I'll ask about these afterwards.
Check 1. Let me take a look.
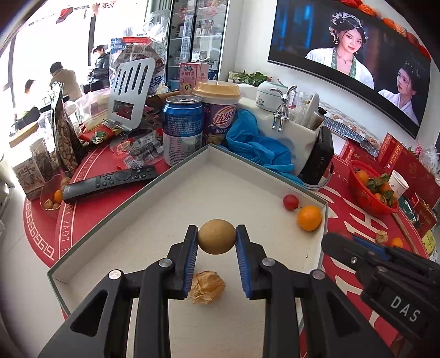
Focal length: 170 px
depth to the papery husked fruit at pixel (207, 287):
12 cm.
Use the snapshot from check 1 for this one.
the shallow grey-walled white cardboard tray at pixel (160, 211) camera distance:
20 cm.
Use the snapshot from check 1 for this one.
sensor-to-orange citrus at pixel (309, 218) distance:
19 cm.
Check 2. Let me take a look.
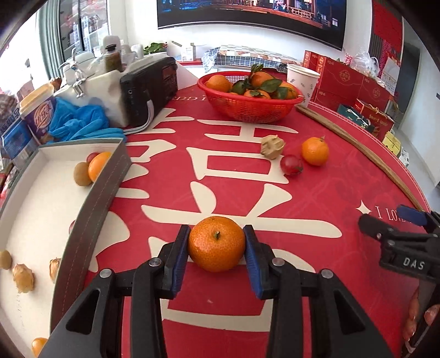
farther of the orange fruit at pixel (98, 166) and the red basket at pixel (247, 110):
The red basket.
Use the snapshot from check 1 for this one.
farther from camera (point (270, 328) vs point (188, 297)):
Point (188, 297).
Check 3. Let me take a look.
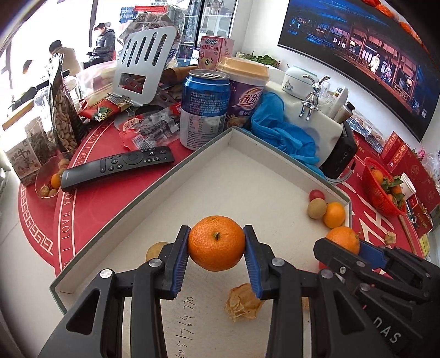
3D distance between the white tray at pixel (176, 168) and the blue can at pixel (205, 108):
9 cm.
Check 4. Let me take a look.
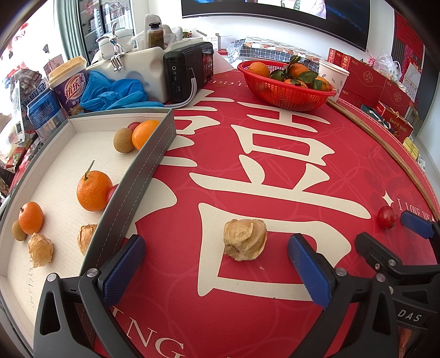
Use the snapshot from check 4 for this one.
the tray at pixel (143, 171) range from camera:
13 cm.
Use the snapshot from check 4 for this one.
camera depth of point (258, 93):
23 cm.
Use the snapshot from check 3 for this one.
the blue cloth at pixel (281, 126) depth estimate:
25 cm.
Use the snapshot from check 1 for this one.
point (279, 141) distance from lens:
28 cm.
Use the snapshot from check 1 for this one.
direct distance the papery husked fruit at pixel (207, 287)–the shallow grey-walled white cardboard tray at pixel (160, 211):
12 cm.
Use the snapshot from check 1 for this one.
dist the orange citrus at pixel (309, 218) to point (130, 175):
26 cm.
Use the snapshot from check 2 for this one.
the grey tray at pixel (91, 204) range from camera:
11 cm.
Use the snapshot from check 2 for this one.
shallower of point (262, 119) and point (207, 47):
Point (262, 119).
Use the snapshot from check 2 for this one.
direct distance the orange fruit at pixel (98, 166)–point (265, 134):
21 cm.
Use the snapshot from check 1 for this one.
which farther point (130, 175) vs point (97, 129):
Point (97, 129).
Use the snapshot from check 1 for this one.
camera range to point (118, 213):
16 cm.
